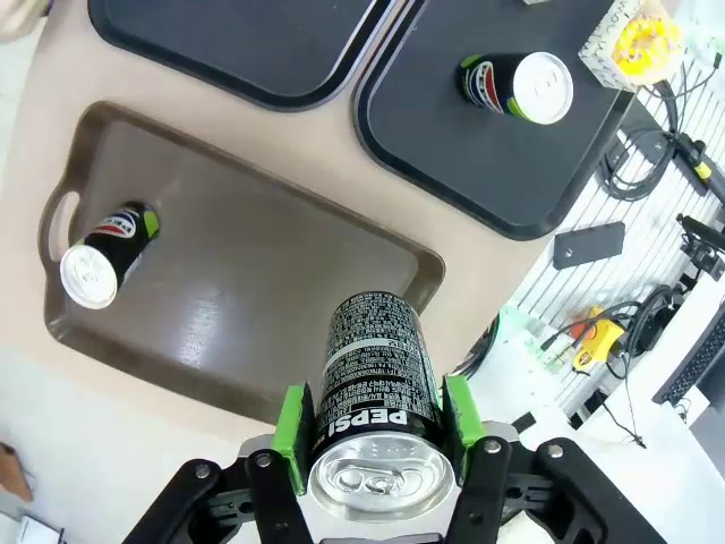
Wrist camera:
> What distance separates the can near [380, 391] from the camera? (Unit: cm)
12.9 cm
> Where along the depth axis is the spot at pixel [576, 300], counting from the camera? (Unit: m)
0.686 m
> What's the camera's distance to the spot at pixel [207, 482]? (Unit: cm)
9.0 cm
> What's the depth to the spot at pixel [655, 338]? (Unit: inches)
28.2 in
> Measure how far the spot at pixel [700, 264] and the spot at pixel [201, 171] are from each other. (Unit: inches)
36.7 in
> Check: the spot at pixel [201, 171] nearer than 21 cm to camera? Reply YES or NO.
NO
